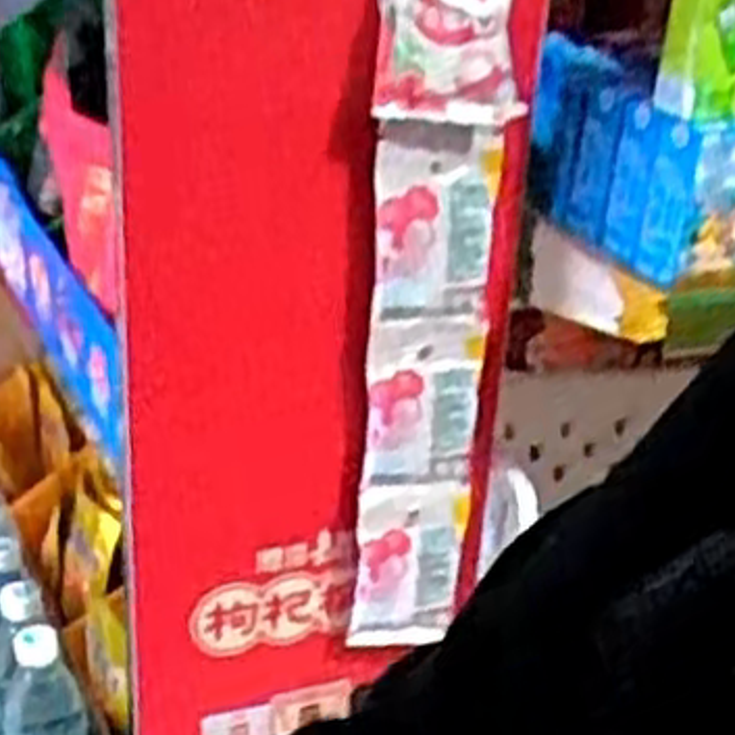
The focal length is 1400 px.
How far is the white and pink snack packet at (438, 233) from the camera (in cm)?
94.9
